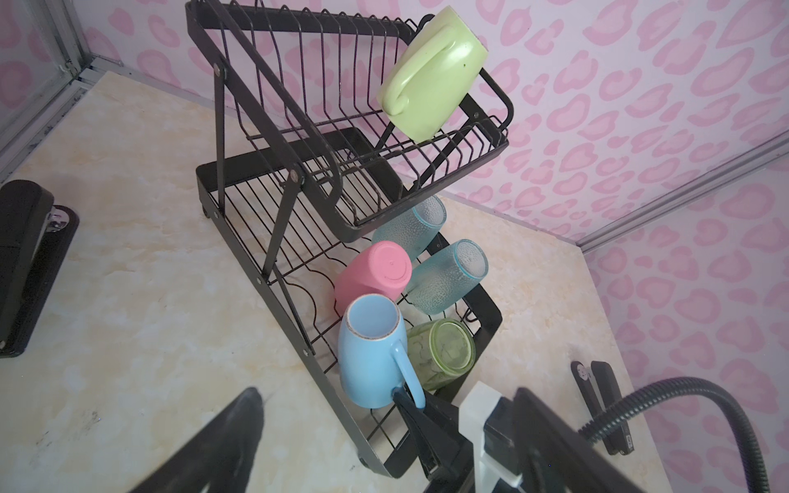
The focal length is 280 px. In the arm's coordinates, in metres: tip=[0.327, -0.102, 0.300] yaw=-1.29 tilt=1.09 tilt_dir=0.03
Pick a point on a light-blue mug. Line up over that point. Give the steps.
Light-blue mug: pixel (376, 368)
Where the gripper would land: (270, 427)
Gap right in the picture ≈ 0.077 m
Gap up in the picture ≈ 0.044 m
Picture right, in the arm's axes = (cos(yaw), sin(yaw)) = (cos(-1.29), sin(-1.29)) = (0.277, -0.961)
Picture up, in the arm's axes = (-sin(yaw), cos(yaw)) = (0.961, 0.277)
Move = gap right × picture right + gap up × picture up = 0.077 × (0.277, -0.961) + 0.044 × (0.961, 0.277) = (0.064, -0.062) m
Goal = tip + move = (0.327, -0.102) + (0.064, -0.062) = (0.391, -0.164) m
Distance to move = √(0.064² + (-0.062)²) = 0.089 m
Lined up already (within 0.02 m)? 0.089 ≥ 0.02, so no
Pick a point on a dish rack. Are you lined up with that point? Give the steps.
Dish rack: pixel (338, 190)
Where the gripper would land: (270, 427)
Gap right in the picture ≈ -0.016 m (as if seen from straight overhead; perspective puts the point's pixel right of the landing spot)
Gap up in the picture ≈ 0.108 m
Picture right, in the arm's axes = (cos(yaw), sin(yaw)) = (cos(-1.29), sin(-1.29)) = (0.277, -0.961)
Picture up, in the arm's axes = (-sin(yaw), cos(yaw)) = (0.961, 0.277)
Move = gap right × picture right + gap up × picture up = -0.016 × (0.277, -0.961) + 0.108 × (0.961, 0.277) = (0.099, 0.045) m
Goal = tip + move = (0.327, -0.102) + (0.099, 0.045) = (0.426, -0.057) m
Distance to move = √(0.099² + 0.045²) = 0.109 m
Lined up (within 0.02 m)? 0.109 ≥ 0.02, so no
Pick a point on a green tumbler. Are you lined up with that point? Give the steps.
Green tumbler: pixel (442, 350)
Where the gripper would land: (270, 427)
Gap right in the picture ≈ 0.164 m
Gap up in the picture ≈ 0.069 m
Picture right, in the arm's axes = (cos(yaw), sin(yaw)) = (cos(-1.29), sin(-1.29)) = (0.277, -0.961)
Picture up, in the arm's axes = (-sin(yaw), cos(yaw)) = (0.961, 0.277)
Move = gap right × picture right + gap up × picture up = 0.164 × (0.277, -0.961) + 0.069 × (0.961, 0.277) = (0.112, -0.138) m
Goal = tip + move = (0.327, -0.102) + (0.112, -0.138) = (0.439, -0.240) m
Distance to move = √(0.112² + (-0.138)²) = 0.178 m
Lined up (within 0.02 m)? 0.178 ≥ 0.02, so no
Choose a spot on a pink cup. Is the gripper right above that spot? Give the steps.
Pink cup: pixel (379, 269)
Where the gripper would land: (270, 427)
Gap right in the picture ≈ 0.074 m
Gap up in the picture ≈ 0.141 m
Picture right, in the arm's axes = (cos(yaw), sin(yaw)) = (cos(-1.29), sin(-1.29)) = (0.277, -0.961)
Picture up, in the arm's axes = (-sin(yaw), cos(yaw)) = (0.961, 0.277)
Move = gap right × picture right + gap up × picture up = 0.074 × (0.277, -0.961) + 0.141 × (0.961, 0.277) = (0.156, -0.032) m
Goal = tip + move = (0.327, -0.102) + (0.156, -0.032) = (0.483, -0.134) m
Distance to move = √(0.156² + (-0.032)²) = 0.159 m
Lined up (within 0.02 m)? 0.159 ≥ 0.02, so no
